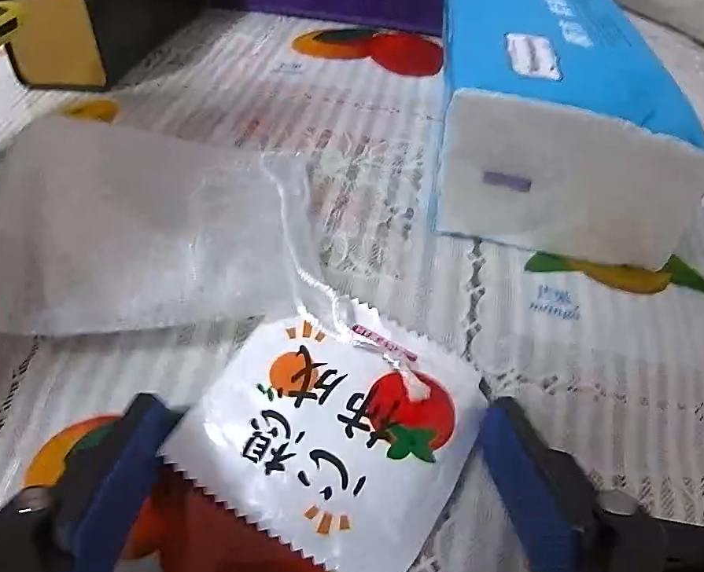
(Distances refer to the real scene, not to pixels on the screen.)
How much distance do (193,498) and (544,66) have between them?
14.9 centimetres

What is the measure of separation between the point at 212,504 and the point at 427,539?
5.0 centimetres

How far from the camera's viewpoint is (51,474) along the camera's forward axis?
0.10 metres

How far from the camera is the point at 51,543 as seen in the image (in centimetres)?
6.1

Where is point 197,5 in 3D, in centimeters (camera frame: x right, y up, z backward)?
(-9.8, 18.2, -26.4)

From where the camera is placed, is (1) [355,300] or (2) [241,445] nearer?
(2) [241,445]

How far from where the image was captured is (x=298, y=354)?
0.411ft

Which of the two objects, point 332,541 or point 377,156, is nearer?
point 332,541

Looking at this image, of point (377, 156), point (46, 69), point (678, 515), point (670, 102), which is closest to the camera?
point (678, 515)

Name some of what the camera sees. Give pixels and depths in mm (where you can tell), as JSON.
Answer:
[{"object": "clear plastic bag", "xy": [143, 229]}, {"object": "white snack packet", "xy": [324, 449], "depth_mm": 111}, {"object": "blue tissue pack", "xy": [568, 96], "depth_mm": 116}]

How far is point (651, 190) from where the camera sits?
12.6 centimetres

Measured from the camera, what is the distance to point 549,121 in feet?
0.39

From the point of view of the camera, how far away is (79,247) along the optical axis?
0.462ft

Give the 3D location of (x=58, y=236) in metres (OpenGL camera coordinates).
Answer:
(-0.098, 0.016, -0.141)

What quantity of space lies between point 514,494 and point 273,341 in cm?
7.2

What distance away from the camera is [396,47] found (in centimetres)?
24.7

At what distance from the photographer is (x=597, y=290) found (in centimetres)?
14.6

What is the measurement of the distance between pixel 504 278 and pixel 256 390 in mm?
82
